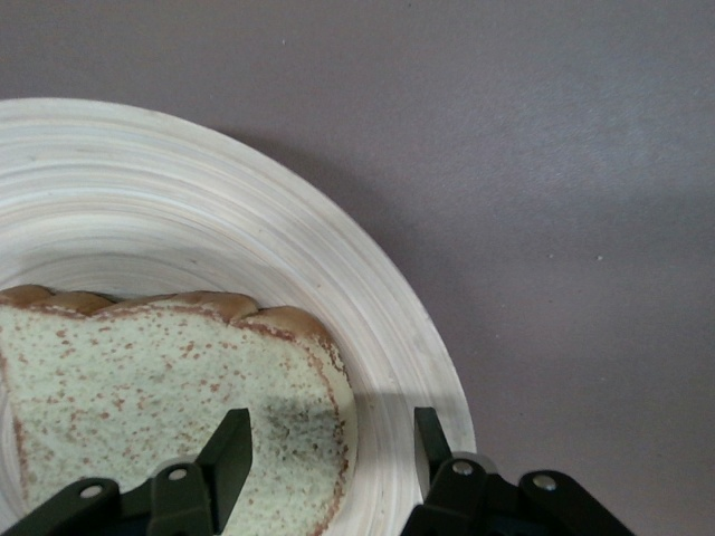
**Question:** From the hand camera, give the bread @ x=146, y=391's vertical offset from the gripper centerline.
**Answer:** Up by 0.6 inches.

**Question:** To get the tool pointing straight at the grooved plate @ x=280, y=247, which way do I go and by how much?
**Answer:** Left by 0.7 inches, up by 2.7 inches.

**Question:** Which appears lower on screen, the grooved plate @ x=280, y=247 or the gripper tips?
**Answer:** The gripper tips.

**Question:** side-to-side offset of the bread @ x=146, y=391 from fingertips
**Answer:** Left by 2.7 inches.

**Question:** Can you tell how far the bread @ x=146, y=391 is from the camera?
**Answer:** Approx. 6.4 inches.

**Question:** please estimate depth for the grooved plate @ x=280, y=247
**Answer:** Approx. 6.0 inches.

